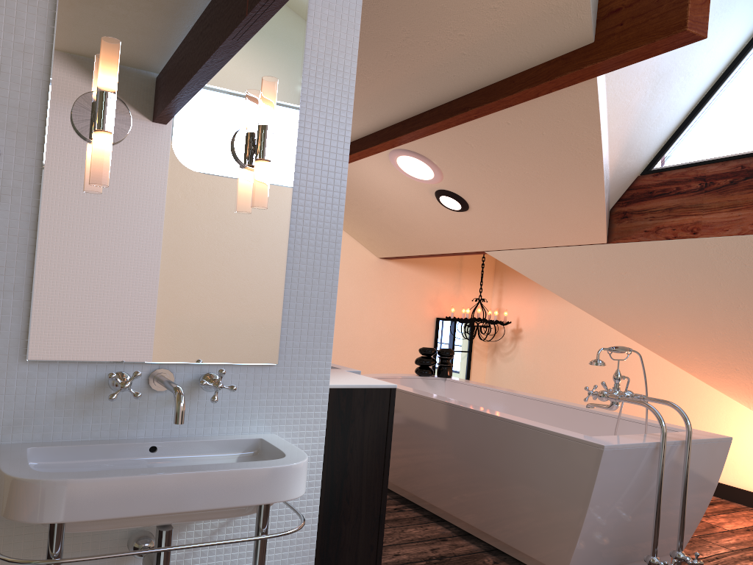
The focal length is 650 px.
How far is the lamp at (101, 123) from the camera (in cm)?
148.7
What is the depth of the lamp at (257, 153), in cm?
167.2
